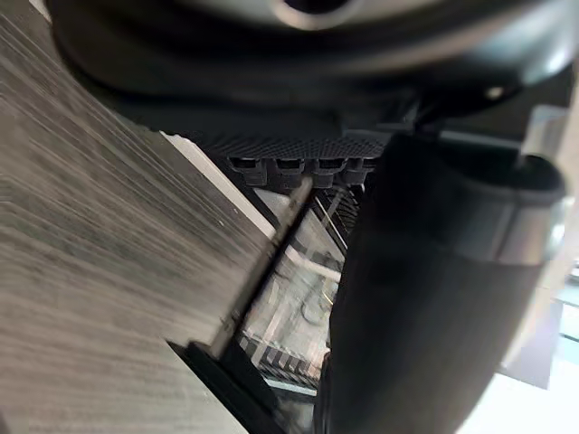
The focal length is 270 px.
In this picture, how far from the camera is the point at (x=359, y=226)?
2.4 in
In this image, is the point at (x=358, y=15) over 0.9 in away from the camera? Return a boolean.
True
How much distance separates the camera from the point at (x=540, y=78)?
1.8 in
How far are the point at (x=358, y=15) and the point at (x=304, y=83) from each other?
0.5 in
